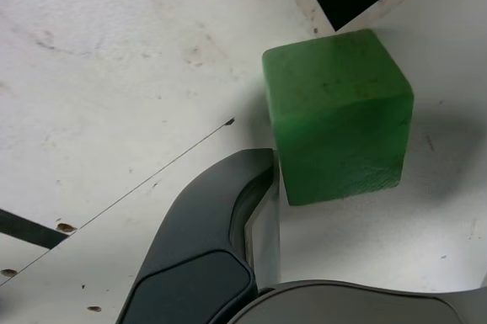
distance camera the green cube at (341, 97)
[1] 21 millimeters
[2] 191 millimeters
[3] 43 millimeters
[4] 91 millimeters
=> 4
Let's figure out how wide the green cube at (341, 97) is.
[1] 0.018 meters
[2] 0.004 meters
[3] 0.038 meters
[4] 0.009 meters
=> 3
